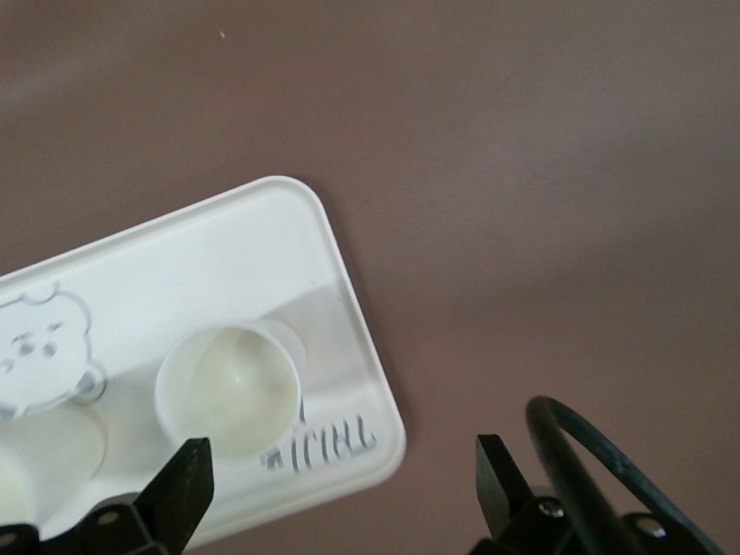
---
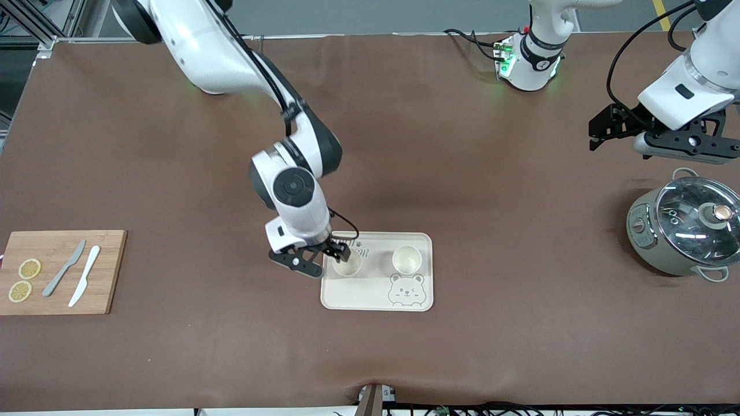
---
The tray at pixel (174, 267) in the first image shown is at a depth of 30.4 cm.
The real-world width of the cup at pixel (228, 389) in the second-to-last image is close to 8.5 cm.
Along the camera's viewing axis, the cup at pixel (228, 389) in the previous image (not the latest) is 30.7 cm out.
